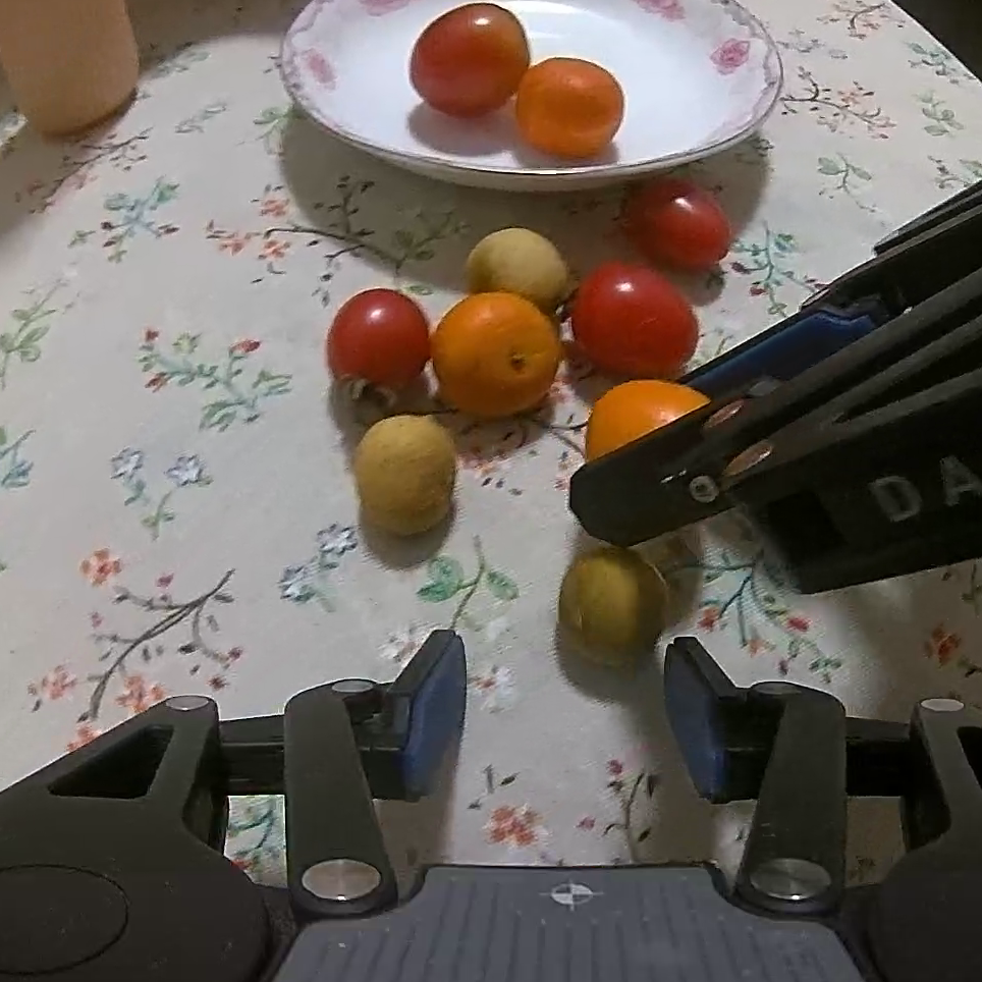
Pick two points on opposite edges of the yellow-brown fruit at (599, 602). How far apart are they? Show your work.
Physical span ≈ 2.4 cm
Edges: (558, 594), (668, 617)
Span in the image = √((668 − 558)² + (617 − 594)²) = 112 px
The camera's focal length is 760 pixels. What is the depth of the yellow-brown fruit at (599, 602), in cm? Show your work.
Depth = focal length × physical span / span in the image = 760 × 2.4 / 112 = 16.3 cm
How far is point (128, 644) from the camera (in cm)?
15.6
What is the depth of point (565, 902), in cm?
5.7
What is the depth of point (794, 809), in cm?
7.1
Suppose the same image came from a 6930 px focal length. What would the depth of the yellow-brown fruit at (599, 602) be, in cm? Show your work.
Depth = focal length × physical span / span in the image = 6930 × 2.4 / 112 = 148.5 cm
